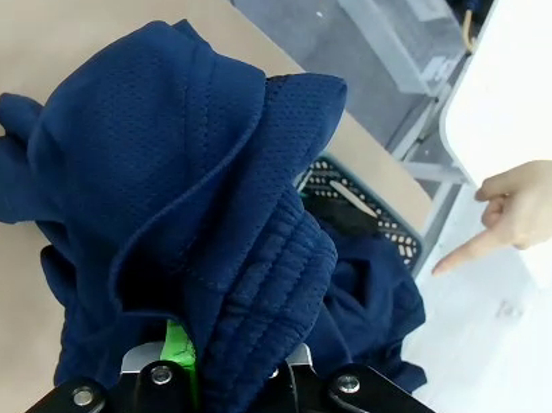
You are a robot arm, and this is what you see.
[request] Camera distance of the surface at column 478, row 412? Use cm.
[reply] 144.6 centimeters.
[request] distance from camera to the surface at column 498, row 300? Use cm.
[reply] 165.2 centimeters.
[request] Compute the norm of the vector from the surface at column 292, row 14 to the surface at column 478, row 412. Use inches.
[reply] 58.9 inches.
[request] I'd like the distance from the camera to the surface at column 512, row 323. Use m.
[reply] 1.555 meters.
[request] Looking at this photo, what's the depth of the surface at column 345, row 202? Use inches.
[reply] 22.3 inches.
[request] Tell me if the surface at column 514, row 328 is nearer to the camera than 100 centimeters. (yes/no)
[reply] No.
